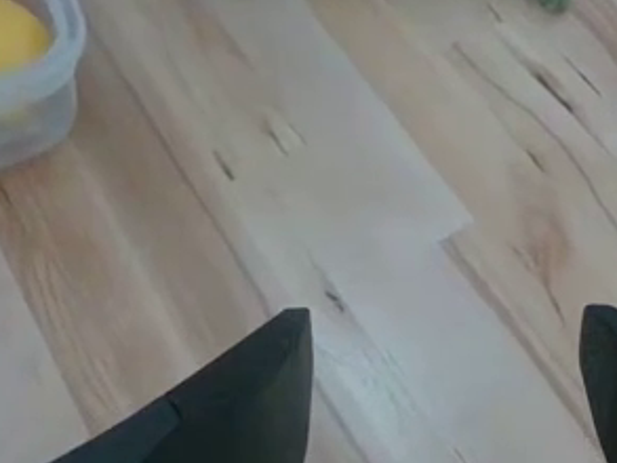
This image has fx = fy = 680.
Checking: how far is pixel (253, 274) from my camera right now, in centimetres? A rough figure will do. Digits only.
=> 28
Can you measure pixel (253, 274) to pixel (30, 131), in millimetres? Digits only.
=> 106
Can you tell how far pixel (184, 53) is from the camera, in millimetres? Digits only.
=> 332
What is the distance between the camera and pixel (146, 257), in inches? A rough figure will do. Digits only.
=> 11
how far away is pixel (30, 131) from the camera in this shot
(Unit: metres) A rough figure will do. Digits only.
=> 0.29
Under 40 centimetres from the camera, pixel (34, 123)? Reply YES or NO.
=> YES
